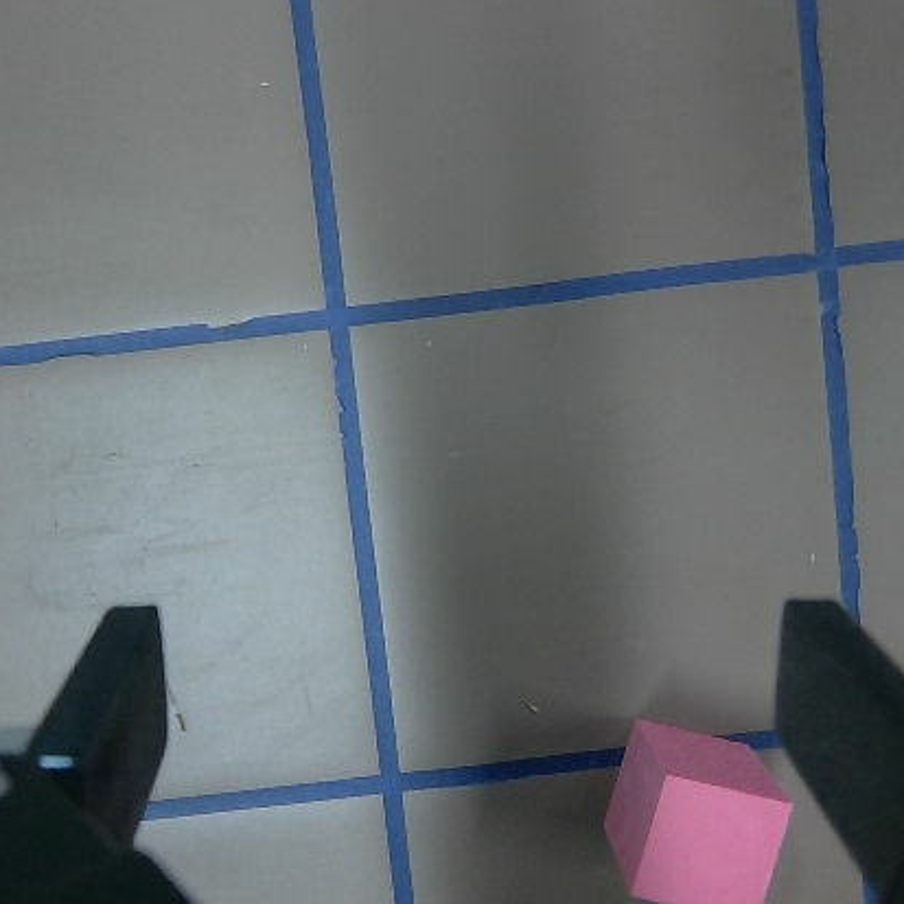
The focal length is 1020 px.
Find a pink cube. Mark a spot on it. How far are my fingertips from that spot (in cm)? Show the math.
Where the fingertips would meet: at (470, 623), depth ≈ 15.9 cm
Pink cube: at (697, 813), depth ≈ 45.2 cm
Ahead = object depth − fingertip depth = 45.2 − 15.9 = 29.3 cm
Right of the fingertips ≈ 12.2 cm
Down from the fingertips ≈ 15.5 cm
Total distance = √(ahead² + right² + down²) = √(29.3² + 12.2² + 15.5²) = 35.3 cm
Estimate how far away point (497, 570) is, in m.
0.507
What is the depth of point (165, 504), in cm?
50.4
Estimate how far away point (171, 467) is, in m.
0.502
